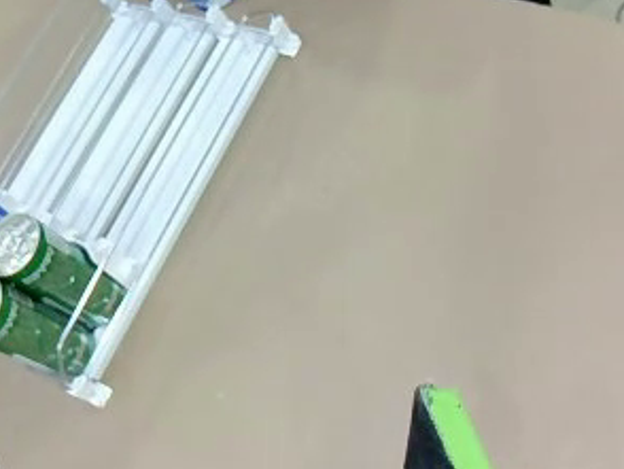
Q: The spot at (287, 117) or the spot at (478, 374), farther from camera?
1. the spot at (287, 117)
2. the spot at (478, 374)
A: 1
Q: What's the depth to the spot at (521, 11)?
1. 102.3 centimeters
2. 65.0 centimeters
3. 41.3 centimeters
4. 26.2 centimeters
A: 2
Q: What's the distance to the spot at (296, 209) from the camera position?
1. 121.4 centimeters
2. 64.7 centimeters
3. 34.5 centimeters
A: 2
